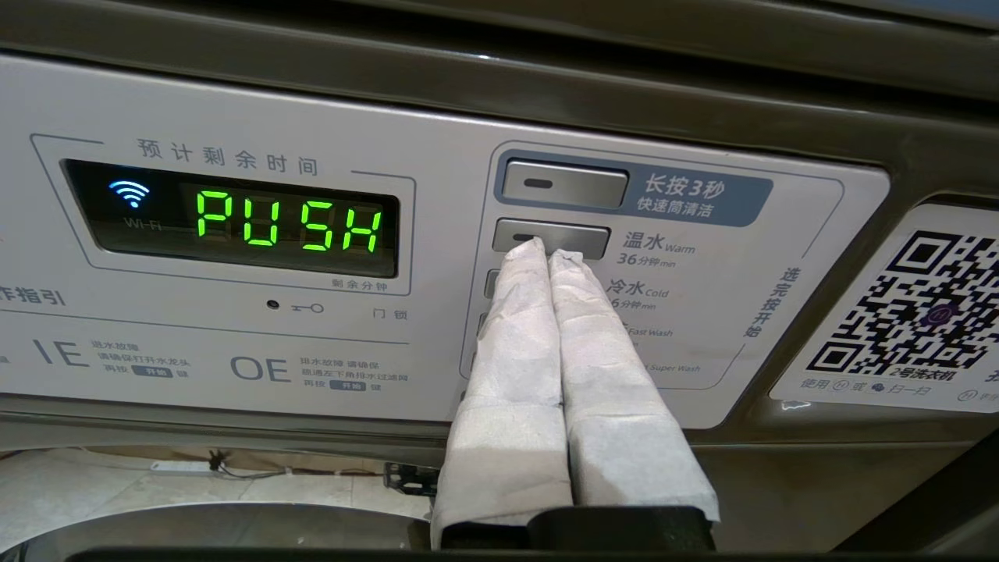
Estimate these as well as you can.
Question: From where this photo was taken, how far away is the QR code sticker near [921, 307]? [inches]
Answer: The QR code sticker near [921, 307] sits about 6.1 in away.

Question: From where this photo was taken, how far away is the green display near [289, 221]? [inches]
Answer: The green display near [289, 221] sits about 4.6 in away.

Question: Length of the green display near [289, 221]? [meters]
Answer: Somewhere around 0.071 m.

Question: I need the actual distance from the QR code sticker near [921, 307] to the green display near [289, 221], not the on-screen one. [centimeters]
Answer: Straight line: 18.5 cm.

